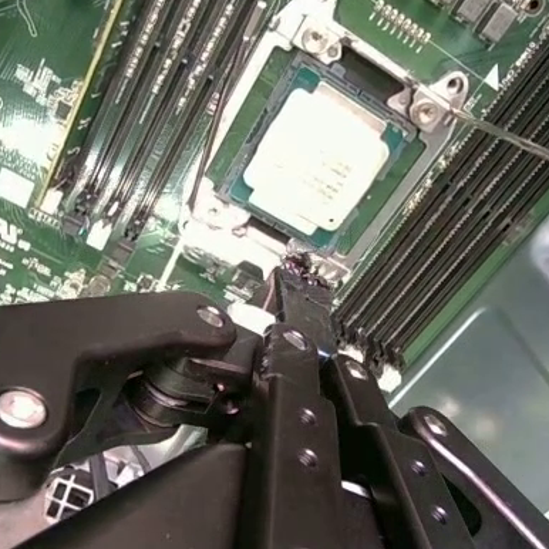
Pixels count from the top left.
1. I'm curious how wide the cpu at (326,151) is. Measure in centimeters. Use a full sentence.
The cpu at (326,151) measures 4.3 cm across.
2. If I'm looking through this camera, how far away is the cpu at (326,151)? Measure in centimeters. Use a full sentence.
In camera coordinates, the cpu at (326,151) has a depth of 20.1 cm.
